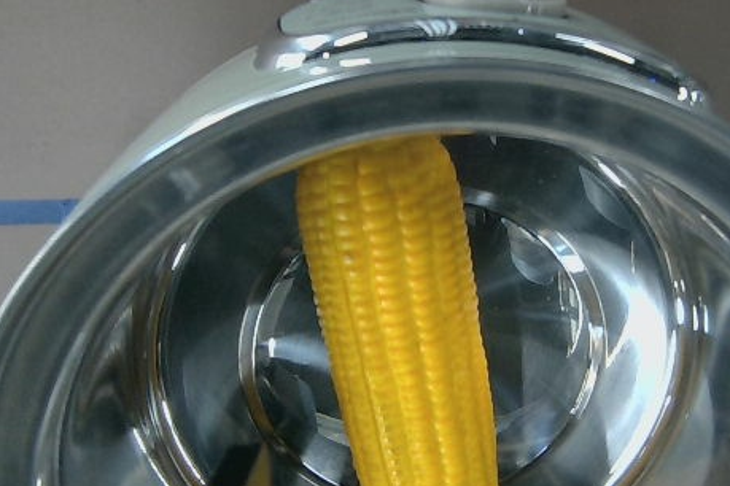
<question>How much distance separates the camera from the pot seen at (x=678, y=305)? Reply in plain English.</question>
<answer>Approximately 10.0 inches.</answer>
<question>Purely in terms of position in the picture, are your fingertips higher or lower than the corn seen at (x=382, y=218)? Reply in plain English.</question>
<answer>The fingertips are lower in the picture.</answer>
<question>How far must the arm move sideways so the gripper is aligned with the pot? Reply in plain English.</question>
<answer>From here, 2.9 inches right.</answer>
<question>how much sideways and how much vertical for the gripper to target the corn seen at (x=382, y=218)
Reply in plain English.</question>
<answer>That's 1.0 inches left and 1.8 inches up.</answer>
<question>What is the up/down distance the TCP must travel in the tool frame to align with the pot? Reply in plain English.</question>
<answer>That's 0.3 inches up, gripper frame.</answer>
